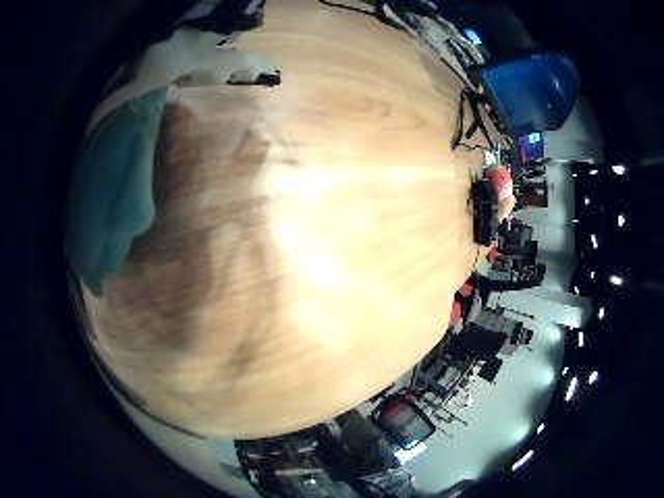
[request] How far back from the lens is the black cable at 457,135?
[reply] roughly 29.4 cm
